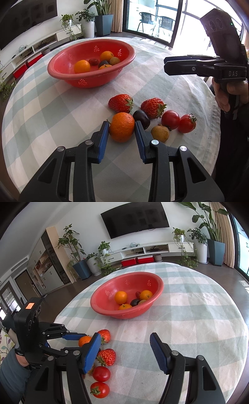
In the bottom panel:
what depth is the point at (x=156, y=297) at
Tell me briefly.
0.18 m from the camera.
what depth is the point at (x=199, y=278) at
Tell me briefly.
0.26 m from the camera.
what depth is the point at (x=131, y=260) at
Tell me briefly.
1.94 m from the camera.
what depth is the point at (x=137, y=320) at
Tell me briefly.
0.22 m from the camera.
